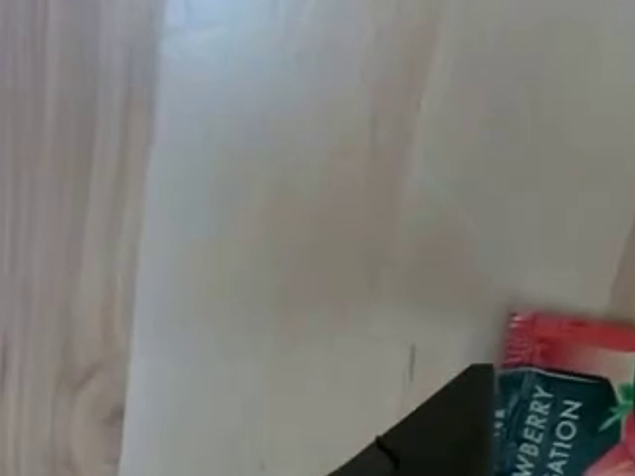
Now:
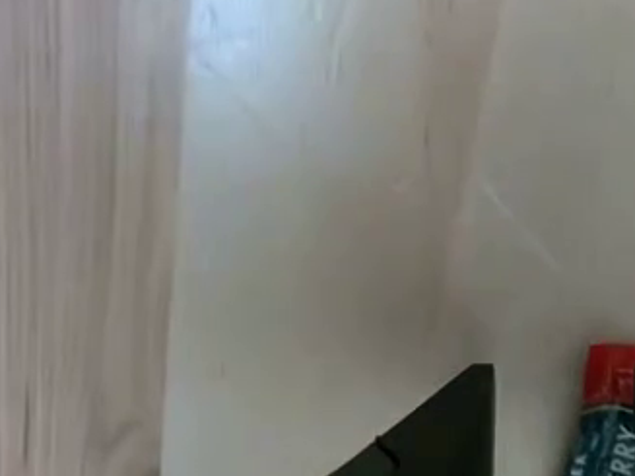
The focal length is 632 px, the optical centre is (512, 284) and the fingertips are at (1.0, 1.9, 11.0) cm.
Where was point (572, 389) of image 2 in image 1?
[492, 352]
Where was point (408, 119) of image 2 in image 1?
[359, 106]
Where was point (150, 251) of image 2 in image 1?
[122, 215]
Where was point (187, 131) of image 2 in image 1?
[160, 108]
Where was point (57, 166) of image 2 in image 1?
[40, 136]
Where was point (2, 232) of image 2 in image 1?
out of view
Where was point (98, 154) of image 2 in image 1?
[78, 129]
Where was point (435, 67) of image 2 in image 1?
[384, 59]
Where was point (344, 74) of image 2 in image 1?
[304, 62]
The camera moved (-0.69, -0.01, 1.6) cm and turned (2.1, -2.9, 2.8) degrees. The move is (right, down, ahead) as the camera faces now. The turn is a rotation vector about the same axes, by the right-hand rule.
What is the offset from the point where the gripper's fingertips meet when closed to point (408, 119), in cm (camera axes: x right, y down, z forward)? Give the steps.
Match in image 1: (359, 106)
Lens distortion: small
With the camera's turn undone = (359, 106) rotated by (-2.1, 2.9, -2.8) degrees = (386, 139)
Parallax in x = 386 - 408 = -22 px
Pixels from centre = 386 - 512 = -126 px
Depth = (focal length * move right - pixels from centre * move ahead) / parallax = (632 * (-0.69) - (-126) * 1.6) / (-22) = (-436.08 - (-201.6)) / (-22) = -234.48 / (-22) = 10.7 cm
Right of the camera = (x - centre x) * depth / focal length = (408 - 512) * 10.7 / 632 = -1.8 cm
Down from the camera = (y - centre y) * depth / focal length = (119 - 284) * 10.7 / 632 = -2.8 cm
Offset = (right, down, depth) - fingertips = (-1.8, -2.8, 10.7) - (1.0, 1.9, 11.0) = (-2.8, -4.7, -0.3) cm
Between the fingers? no
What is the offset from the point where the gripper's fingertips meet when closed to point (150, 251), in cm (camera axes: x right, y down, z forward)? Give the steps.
Match in image 1: (122, 215)
Lens distortion: small, but the parallax is too slight for a reliable depth
Depth: about 9.9 cm
Right of the camera = (x - centre x) * depth / focal length = (150 - 512) * 9.9 / 632 = -5.7 cm
Down from the camera = (y - centre y) * depth / focal length = (251 - 284) * 9.9 / 632 = -0.5 cm
Offset = (right, down, depth) - fingertips = (-5.7, -0.5, 9.9) - (1.0, 1.9, 11.0) = (-6.7, -2.4, -1.1) cm
Between the fingers? no
